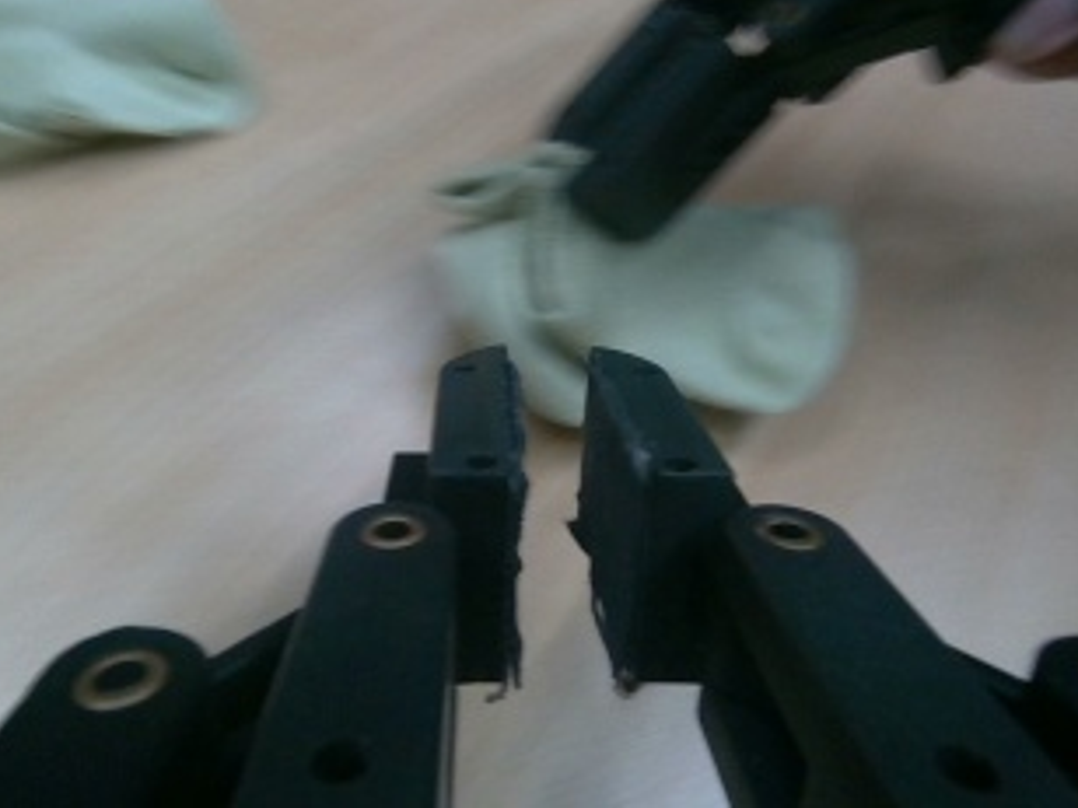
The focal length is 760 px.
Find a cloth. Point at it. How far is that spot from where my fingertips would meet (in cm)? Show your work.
Where the fingertips would meet: at (541, 439), depth ≈ 11.4 cm
Cloth: at (719, 299), depth ≈ 17.7 cm
Forward = object depth - fingertip depth = 17.7 - 11.4 = 6.3 cm
Right of the fingertips ≈ 4.7 cm
Down from the fingertips ≈ -2.9 cm
Straight-line distance = √(forward² + right² + down²) = √(6.3² + 4.7² + (-2.9)²) = 8.4 cm
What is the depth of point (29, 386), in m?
0.16
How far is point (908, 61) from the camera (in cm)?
31.4
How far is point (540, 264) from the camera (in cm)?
16.6
